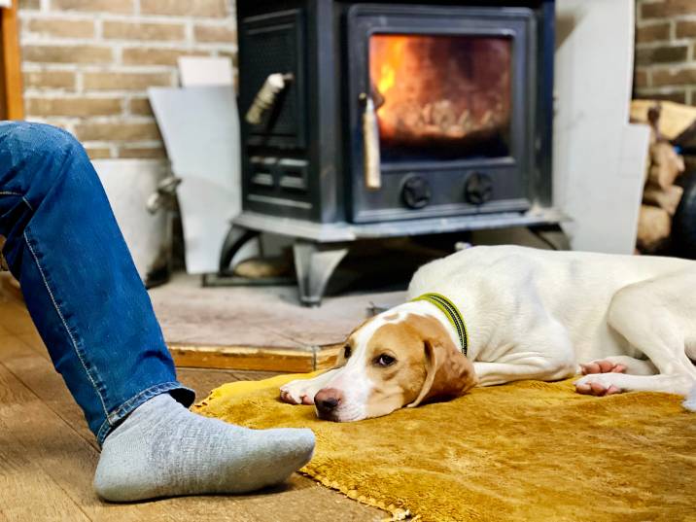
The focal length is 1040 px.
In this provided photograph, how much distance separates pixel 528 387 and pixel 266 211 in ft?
4.61

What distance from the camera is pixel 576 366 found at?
8.16 feet

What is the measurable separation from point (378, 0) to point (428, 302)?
3.97 feet

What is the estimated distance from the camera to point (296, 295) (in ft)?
10.9

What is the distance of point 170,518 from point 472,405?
0.76m

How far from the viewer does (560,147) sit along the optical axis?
3.88 metres

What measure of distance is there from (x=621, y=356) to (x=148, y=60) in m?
2.21

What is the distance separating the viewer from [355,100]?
3.13 metres

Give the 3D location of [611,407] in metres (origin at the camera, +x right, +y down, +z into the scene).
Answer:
(0.55, 0.31, 2.17)

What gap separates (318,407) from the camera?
6.77 feet

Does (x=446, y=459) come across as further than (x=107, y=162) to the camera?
No

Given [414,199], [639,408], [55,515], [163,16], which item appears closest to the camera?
[55,515]

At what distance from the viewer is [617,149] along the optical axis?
3.76 m

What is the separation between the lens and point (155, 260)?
3.59 metres

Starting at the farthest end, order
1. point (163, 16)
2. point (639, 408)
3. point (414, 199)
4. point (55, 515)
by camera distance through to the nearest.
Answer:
point (163, 16) > point (414, 199) > point (639, 408) > point (55, 515)

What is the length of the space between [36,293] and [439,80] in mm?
1892

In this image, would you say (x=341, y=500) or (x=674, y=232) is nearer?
(x=341, y=500)

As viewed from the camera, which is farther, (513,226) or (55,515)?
(513,226)

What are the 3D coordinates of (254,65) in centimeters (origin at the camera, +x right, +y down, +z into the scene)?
(-31, -65, 346)

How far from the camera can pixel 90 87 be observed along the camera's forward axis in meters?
3.81

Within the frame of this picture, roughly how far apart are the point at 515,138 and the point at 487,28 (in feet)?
1.21

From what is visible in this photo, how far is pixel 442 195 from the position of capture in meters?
3.32

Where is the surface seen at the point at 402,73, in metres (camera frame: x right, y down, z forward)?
(0.17, -0.58, 3.24)
